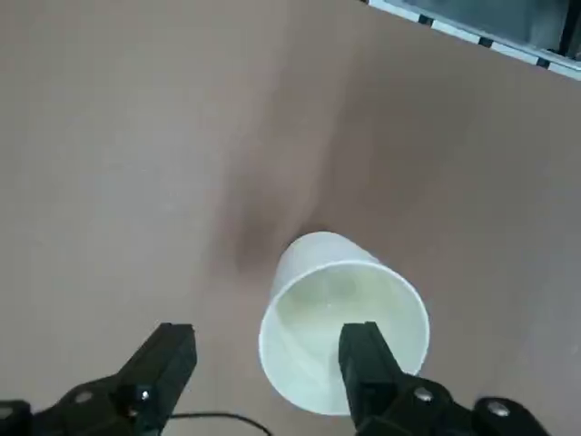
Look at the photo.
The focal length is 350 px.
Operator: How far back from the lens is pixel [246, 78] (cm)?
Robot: About 20.3 cm
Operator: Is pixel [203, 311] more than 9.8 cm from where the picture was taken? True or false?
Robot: True
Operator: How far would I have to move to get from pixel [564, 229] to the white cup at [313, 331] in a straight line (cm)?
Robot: About 18.6 cm
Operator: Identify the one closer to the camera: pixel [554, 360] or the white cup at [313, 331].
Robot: The white cup at [313, 331]
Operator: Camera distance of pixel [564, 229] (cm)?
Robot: About 23.9 cm
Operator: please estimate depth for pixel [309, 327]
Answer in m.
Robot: About 0.215 m
